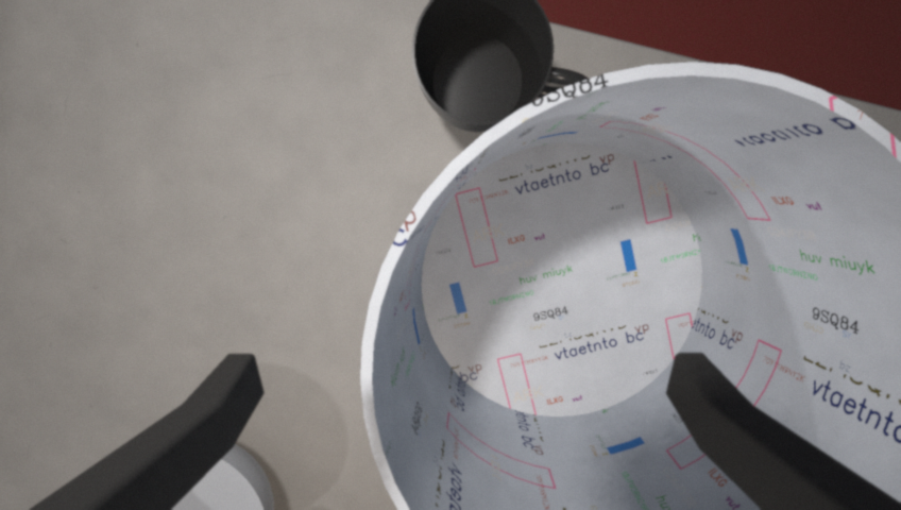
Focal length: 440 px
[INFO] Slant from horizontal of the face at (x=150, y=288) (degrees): 0
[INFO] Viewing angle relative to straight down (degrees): 8
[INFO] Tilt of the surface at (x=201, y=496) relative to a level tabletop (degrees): 0
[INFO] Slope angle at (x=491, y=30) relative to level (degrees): 78
